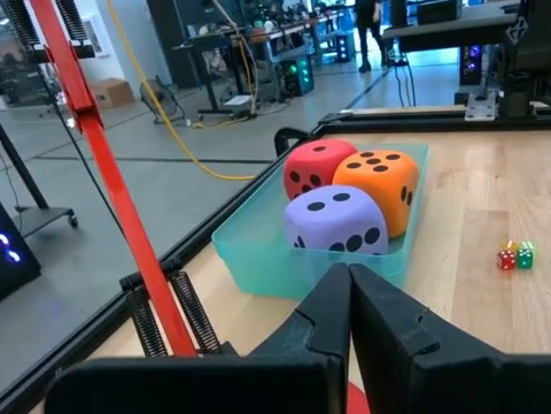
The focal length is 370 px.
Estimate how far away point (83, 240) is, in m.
2.413
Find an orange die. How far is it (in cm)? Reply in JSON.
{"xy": [380, 171], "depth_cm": 40.6}
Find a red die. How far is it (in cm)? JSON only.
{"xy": [313, 160], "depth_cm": 45.8}
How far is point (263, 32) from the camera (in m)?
4.215
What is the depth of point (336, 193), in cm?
36.9
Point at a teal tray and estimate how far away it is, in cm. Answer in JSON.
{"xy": [276, 269], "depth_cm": 35.9}
